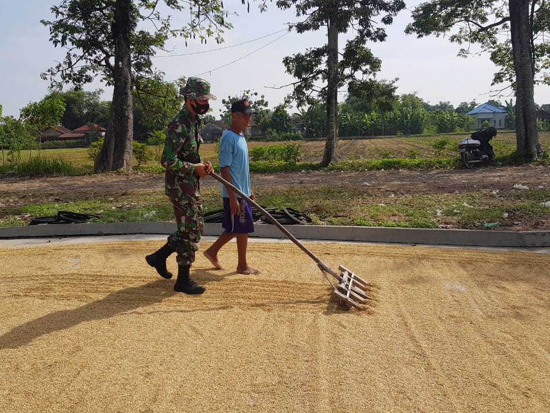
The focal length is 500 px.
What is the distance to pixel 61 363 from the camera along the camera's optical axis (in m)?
3.37

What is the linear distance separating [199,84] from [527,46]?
14.7 metres

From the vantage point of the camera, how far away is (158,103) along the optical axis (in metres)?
20.5

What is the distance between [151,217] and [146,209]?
82cm

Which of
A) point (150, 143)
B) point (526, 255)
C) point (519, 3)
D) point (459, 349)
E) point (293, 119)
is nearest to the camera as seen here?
point (459, 349)

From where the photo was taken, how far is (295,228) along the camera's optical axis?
7.32 meters

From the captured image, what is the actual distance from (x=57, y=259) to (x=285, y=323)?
363cm

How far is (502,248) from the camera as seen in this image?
640 centimetres

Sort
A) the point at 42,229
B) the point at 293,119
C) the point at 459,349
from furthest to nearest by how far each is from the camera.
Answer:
the point at 293,119, the point at 42,229, the point at 459,349

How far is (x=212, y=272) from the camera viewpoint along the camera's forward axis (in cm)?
555

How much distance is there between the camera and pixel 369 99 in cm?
1820

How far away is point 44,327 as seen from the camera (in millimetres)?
3999

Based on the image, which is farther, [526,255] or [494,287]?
[526,255]

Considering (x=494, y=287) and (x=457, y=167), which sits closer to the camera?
(x=494, y=287)

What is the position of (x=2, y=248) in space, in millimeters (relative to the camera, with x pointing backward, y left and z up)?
(-7052, 3865, -596)

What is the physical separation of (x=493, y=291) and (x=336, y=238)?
2.74 m

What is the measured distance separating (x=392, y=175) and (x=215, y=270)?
10.00m

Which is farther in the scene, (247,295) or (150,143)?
(150,143)

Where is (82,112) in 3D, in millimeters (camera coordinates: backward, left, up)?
(-75052, 28931, 14183)

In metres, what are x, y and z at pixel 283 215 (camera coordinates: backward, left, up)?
(-7.84, -0.14, -0.14)

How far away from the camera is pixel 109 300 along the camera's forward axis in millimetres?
4638

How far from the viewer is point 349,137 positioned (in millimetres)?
56935

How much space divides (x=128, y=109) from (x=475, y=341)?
17333 mm
